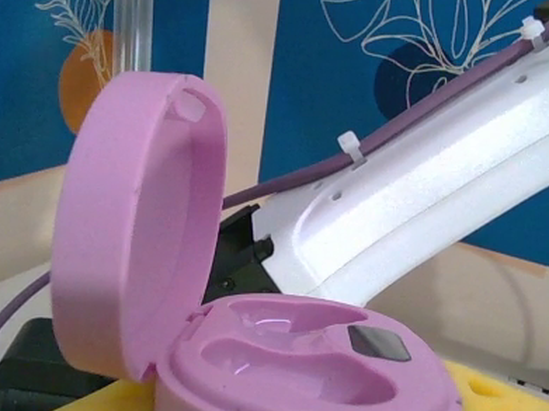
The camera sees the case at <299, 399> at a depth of 59 millimetres.
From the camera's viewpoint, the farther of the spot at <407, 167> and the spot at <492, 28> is the spot at <492, 28>.
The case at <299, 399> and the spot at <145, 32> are 856 millimetres apart.
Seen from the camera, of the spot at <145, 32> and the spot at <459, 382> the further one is the spot at <145, 32>.
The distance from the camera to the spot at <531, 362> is 712 millimetres.
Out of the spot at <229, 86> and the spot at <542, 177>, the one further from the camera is the spot at <229, 86>.
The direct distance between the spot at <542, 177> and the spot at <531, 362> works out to 569 millimetres.
